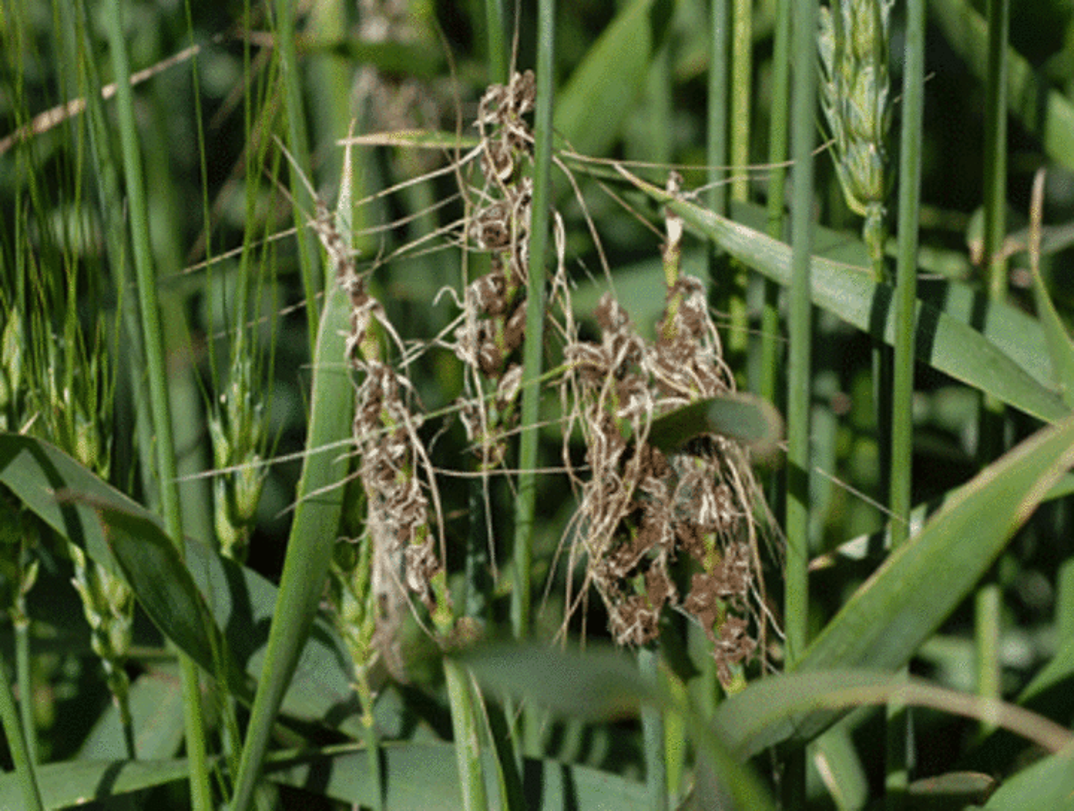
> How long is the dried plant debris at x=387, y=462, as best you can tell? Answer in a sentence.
The real-world length of the dried plant debris at x=387, y=462 comes to approximately 3.8 inches.
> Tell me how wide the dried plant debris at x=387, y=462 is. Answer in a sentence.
The width across the dried plant debris at x=387, y=462 works out to 0.5 inches.
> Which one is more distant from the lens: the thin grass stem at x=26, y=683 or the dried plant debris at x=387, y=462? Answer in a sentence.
Measured from the camera, the farther of the thin grass stem at x=26, y=683 and the dried plant debris at x=387, y=462 is the thin grass stem.
